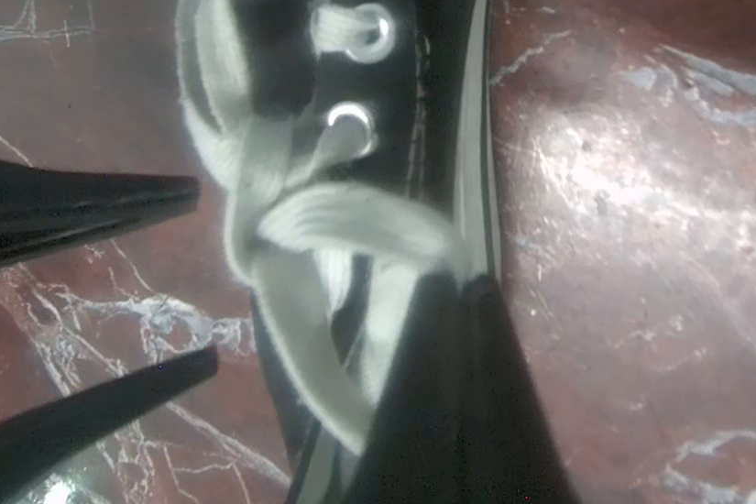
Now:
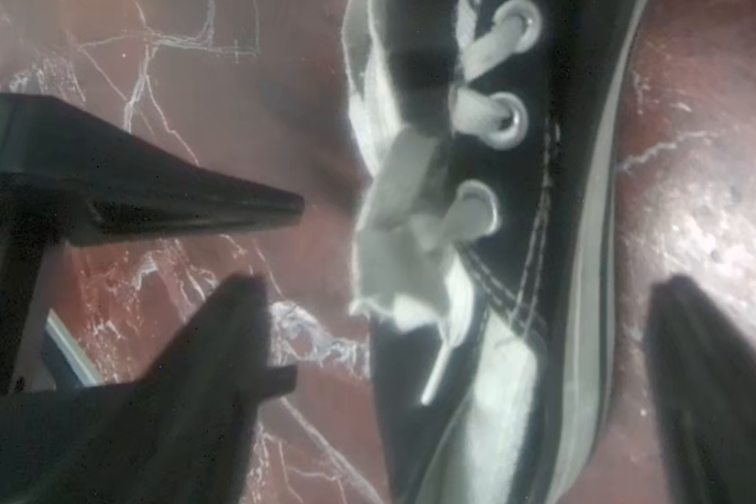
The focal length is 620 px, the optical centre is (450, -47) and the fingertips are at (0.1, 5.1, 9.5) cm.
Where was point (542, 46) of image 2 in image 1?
out of view
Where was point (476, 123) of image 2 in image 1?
[341, 39]
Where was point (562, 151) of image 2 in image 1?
[433, 62]
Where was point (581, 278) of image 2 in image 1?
[463, 189]
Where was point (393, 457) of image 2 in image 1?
[287, 421]
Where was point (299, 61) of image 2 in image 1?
[143, 32]
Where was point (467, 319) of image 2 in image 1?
[351, 255]
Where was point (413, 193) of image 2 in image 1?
[281, 137]
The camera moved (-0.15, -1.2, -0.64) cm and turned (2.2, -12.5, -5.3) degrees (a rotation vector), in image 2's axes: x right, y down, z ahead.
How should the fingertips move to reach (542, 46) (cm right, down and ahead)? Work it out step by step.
Match in image 1: out of view, so can't triangulate
Depth by eye ≈ 11.7 cm
Right of the camera ≈ 1.7 cm
Down from the camera ≈ 1.6 cm
Offset = (right, down, depth) - fingertips = (1.7, 1.6, 11.7) - (0.1, 5.1, 9.5) = (1.6, -3.5, 2.2) cm
Is that point where the fingertips would close? no
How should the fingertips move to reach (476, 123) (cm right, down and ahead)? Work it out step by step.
Match in image 1: (341, 39)
Lens distortion: small, but non-square pixels can throw off triangulation
Depth by eye ≈ 11.4 cm
Right of the camera ≈ 0.5 cm
Down from the camera ≈ 2.9 cm
Offset = (right, down, depth) - fingertips = (0.5, 2.9, 11.4) - (0.1, 5.1, 9.5) = (0.4, -2.2, 1.9) cm
Is that point where the fingertips would close? no
